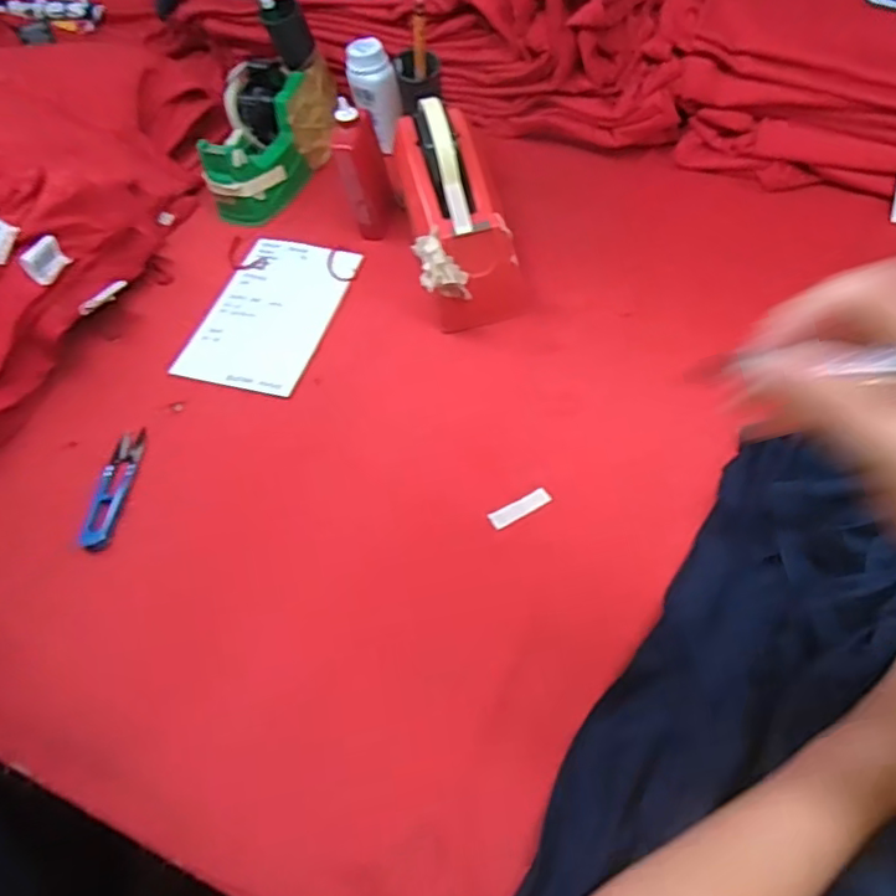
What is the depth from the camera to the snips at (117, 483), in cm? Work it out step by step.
Opposite edges: (137, 431), (88, 552)
Actual span across the view ~ 9.7 cm
Apparent span = sqrt((137 - 88)**2 + (552 - 431)**2) = 131 px
Focal length ~ 710 px
Depth = focal length * actual span / apparent span = 710 * 9.7 / 131 = 52.6 cm
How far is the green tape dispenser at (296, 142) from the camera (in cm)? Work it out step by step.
Opposite edges: (255, 62), (255, 227)
Actual span across the view ~ 16.0 cm
Apparent span = 227 - 62 = 165 px
Depth = focal length * actual span / apparent span = 710 * 16.0 / 165 = 68.8 cm
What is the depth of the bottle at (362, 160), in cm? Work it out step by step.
Opposite edges: (338, 97), (385, 234)
Actual span across the view ~ 12.8 cm
Apparent span = sqrt((385 - 338)**2 + (234 - 97)**2) = 145 px
Depth = focal length * actual span / apparent span = 710 * 12.8 / 145 = 62.7 cm
